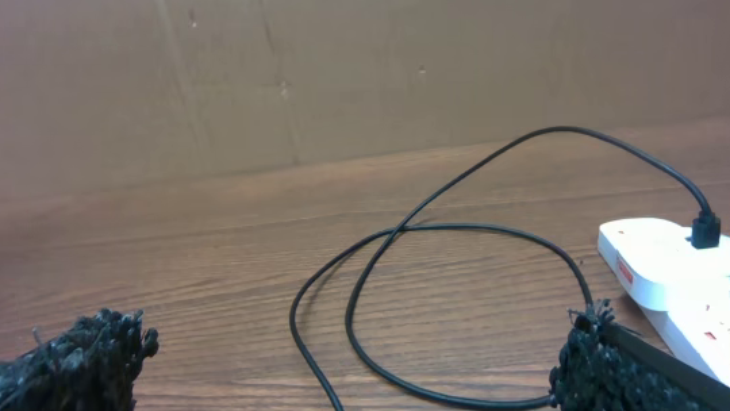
Input: If y grows downward from the top of the photo, does the power strip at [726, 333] have a bigger y than the connector?
Output: Yes
Input: Which half of the photo should I crop off to remove the power strip, left or right?
Output: Right
Input: If the power strip were pushed a little toward the left edge of the frame, would it get farther from the centre?
Output: No
